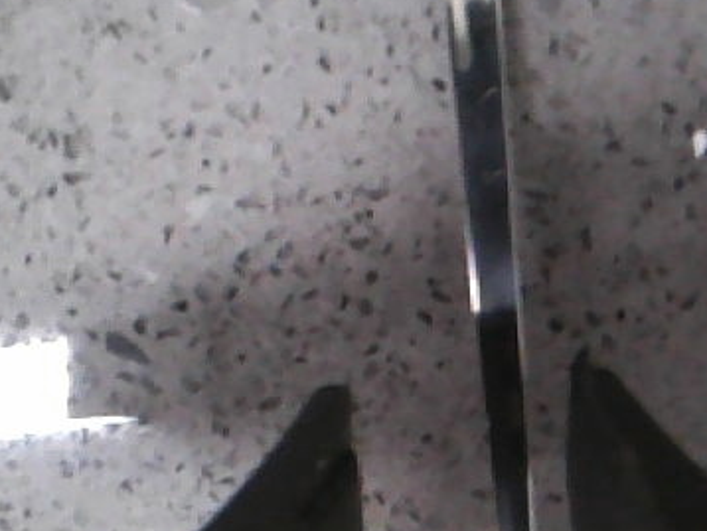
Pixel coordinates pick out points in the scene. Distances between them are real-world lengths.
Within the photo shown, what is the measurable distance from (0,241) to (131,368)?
0.98 inches

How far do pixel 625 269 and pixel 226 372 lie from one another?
5.9cm

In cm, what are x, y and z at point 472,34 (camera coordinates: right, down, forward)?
(1.7, -3.2, 13.3)

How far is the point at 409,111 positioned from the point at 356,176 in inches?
0.47

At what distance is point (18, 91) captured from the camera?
5.41 inches

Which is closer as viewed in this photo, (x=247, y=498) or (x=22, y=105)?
(x=247, y=498)

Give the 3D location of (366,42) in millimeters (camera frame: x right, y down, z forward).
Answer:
(2, -31, 135)

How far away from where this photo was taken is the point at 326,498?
90 mm

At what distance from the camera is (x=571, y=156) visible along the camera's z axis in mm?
136

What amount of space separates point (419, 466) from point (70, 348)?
0.052 meters

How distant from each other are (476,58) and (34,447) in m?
0.083

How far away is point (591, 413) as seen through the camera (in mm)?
101

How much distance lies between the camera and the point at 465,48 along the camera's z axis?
0.438 ft

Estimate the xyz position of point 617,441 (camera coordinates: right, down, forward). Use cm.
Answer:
(2.5, 1.7, 9.4)

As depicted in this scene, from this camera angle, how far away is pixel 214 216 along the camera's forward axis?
0.140 m

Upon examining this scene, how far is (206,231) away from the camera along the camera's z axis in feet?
0.460

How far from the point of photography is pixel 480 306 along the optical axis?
0.140 metres

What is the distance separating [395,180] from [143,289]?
1.52 inches

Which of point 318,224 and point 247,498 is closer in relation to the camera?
point 247,498

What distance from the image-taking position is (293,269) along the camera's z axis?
5.54 inches
